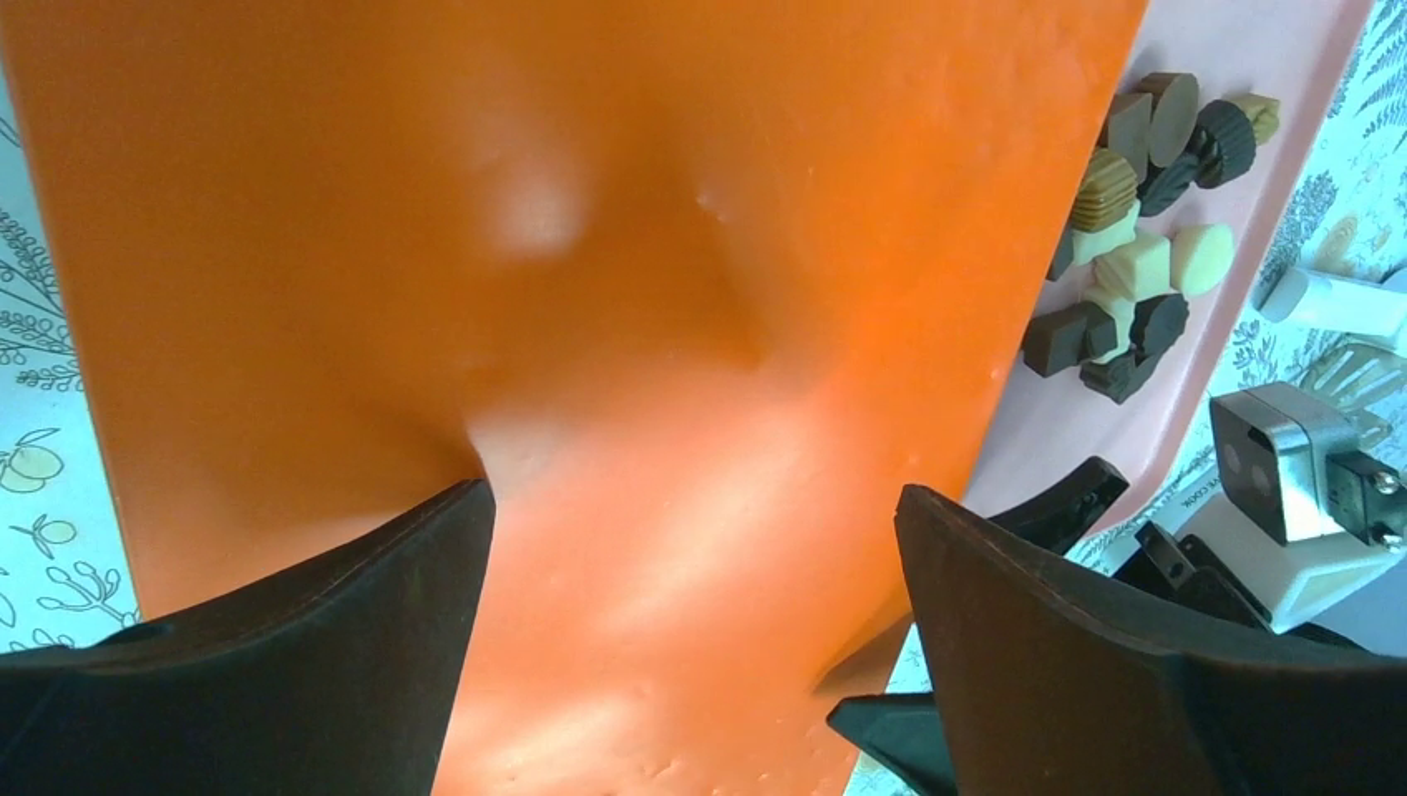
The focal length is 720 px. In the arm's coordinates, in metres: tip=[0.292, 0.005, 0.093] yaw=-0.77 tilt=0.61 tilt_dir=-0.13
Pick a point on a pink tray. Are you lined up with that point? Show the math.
Pink tray: at (1268, 48)
Where the gripper would land, going straight down: (666, 461)
Gap right in the image ≈ 0.309 m
Gap up in the image ≈ 0.073 m
Image right, in the arm's axes = (cos(yaw), sin(yaw)) = (cos(-0.77), sin(-0.77)) = (0.718, -0.696)
Image up, in the arm's axes = (-sin(yaw), cos(yaw)) = (0.696, 0.718)
Move = gap right × image right + gap up × image up = 0.309 × (0.718, -0.696) + 0.073 × (0.696, 0.718) = (0.273, -0.163) m
Target = tip + move = (0.292, 0.005) + (0.273, -0.163) = (0.565, -0.158) m
Distance to move = √(0.273² + (-0.163)²) = 0.318 m
Lined up (within 0.02 m)? 0.318 ≥ 0.02, so no
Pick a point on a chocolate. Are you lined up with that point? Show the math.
Chocolate: at (1223, 136)
Where the gripper would land, going straight down: (666, 461)
Gap right in the image ≈ 0.272 m
Gap up in the image ≈ 0.043 m
Image right, in the arm's axes = (cos(yaw), sin(yaw)) = (cos(-0.77), sin(-0.77)) = (0.718, -0.696)
Image up, in the arm's axes = (-sin(yaw), cos(yaw)) = (0.696, 0.718)
Move = gap right × image right + gap up × image up = 0.272 × (0.718, -0.696) + 0.043 × (0.696, 0.718) = (0.225, -0.158) m
Target = tip + move = (0.292, 0.005) + (0.225, -0.158) = (0.517, -0.153) m
Distance to move = √(0.225² + (-0.158)²) = 0.275 m
Lined up (within 0.02 m)? 0.275 ≥ 0.02, so no
